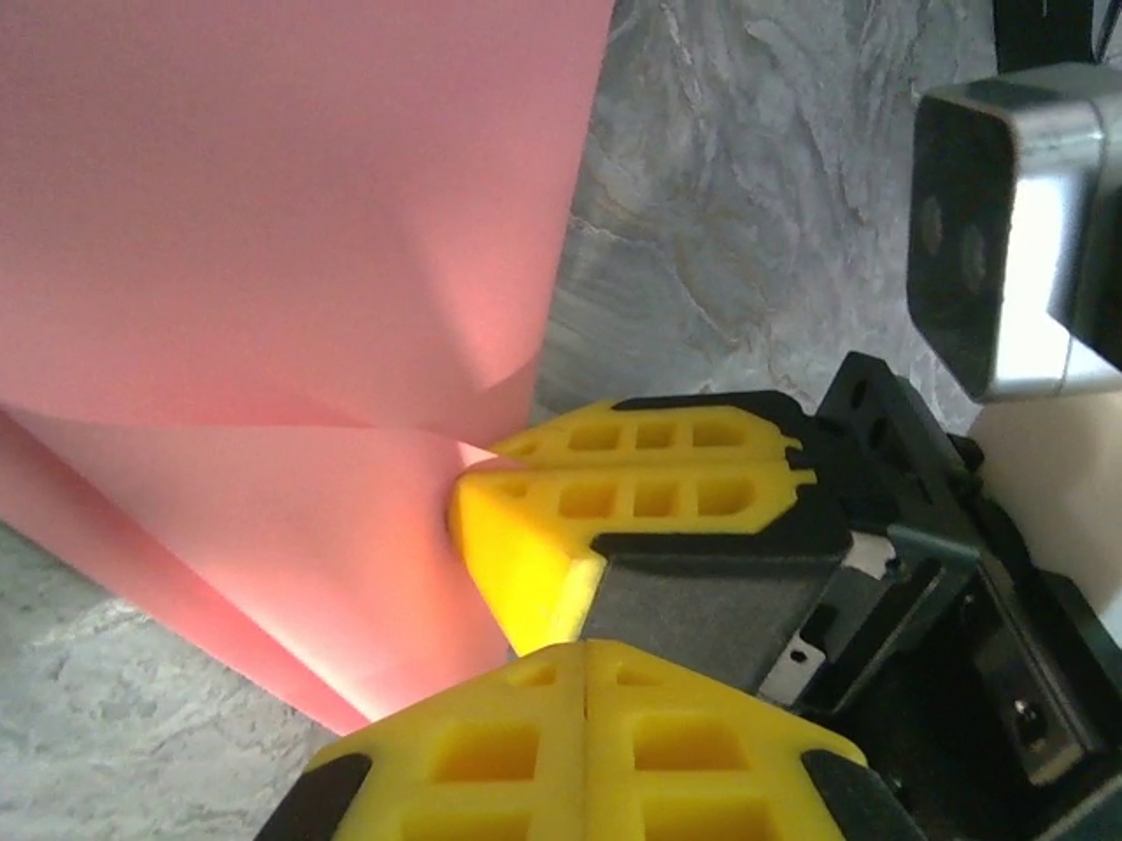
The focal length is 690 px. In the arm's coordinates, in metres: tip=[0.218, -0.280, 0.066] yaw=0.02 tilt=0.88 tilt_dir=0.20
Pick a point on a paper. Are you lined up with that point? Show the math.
Paper: at (283, 219)
Spot straight below the gripper: (357, 556)
Gap right in the picture ≈ -0.007 m
Gap up in the picture ≈ 0.060 m
Picture right, in the arm's axes = (cos(yaw), sin(yaw)) = (cos(0.02), sin(0.02)) = (1.000, 0.020)
Picture up, in the arm's axes = (-sin(yaw), cos(yaw)) = (-0.020, 1.000)
Move = gap right × picture right + gap up × picture up = -0.007 × (1.000, 0.020) + 0.060 × (-0.020, 1.000) = (-0.008, 0.060) m
Target = tip + move = (0.218, -0.280) + (-0.008, 0.060) = (0.210, -0.220) m
Length of the move = √((-0.008)² + 0.060²) = 0.061 m
Lined up (within 0.02 m)? 0.061 ≥ 0.02, so no
